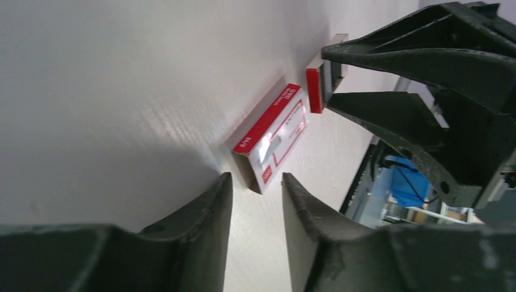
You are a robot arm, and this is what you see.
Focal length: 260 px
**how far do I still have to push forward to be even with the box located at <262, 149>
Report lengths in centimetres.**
Roughly 2.0 cm

